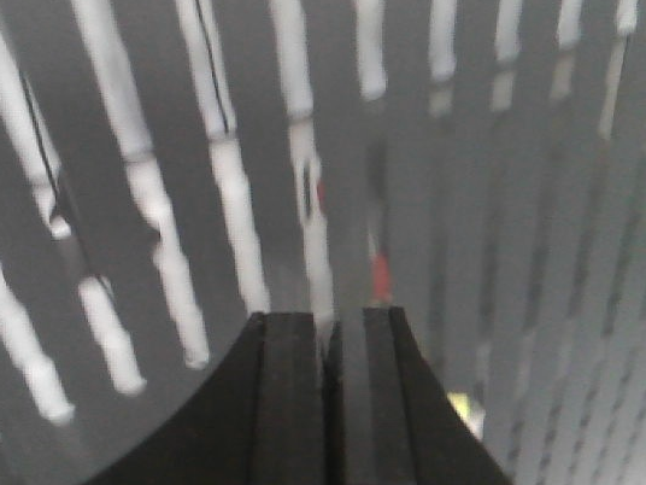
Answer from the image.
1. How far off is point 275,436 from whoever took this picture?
3.1 inches
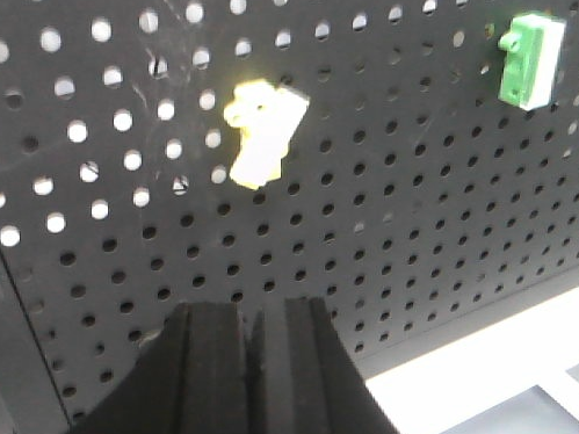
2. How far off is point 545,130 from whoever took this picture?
11.5 inches
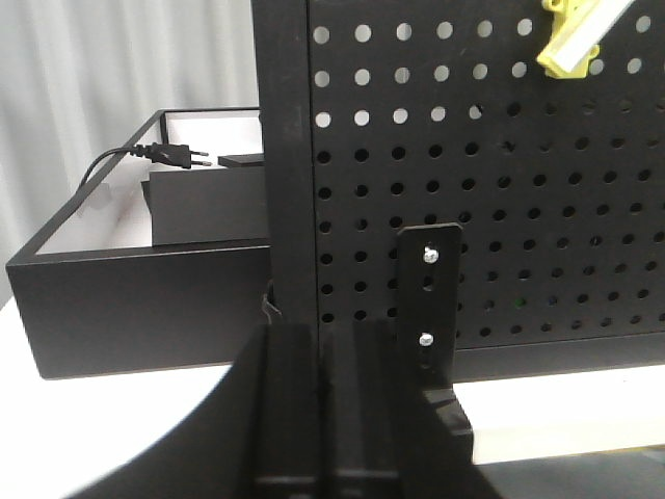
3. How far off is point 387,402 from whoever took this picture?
3.2 inches
